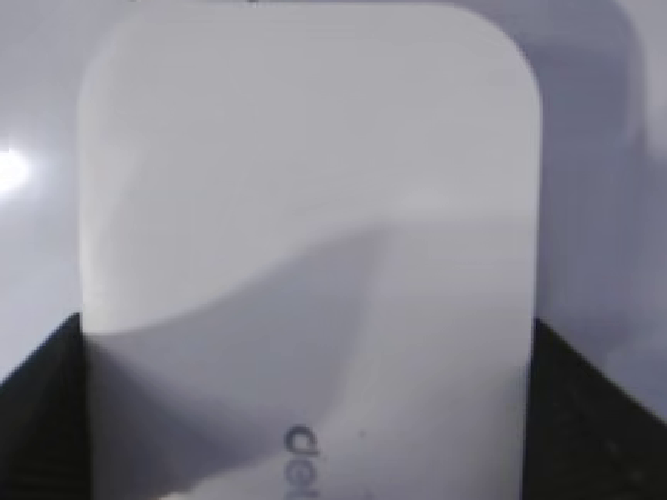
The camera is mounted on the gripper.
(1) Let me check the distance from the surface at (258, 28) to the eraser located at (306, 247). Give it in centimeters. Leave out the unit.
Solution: 2.9
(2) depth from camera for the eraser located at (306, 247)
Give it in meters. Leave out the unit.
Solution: 0.101
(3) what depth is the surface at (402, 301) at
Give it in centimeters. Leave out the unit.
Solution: 10.2
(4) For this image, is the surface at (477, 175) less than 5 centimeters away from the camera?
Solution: no
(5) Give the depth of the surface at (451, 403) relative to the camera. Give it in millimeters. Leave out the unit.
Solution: 105
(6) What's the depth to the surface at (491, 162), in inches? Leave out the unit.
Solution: 3.9
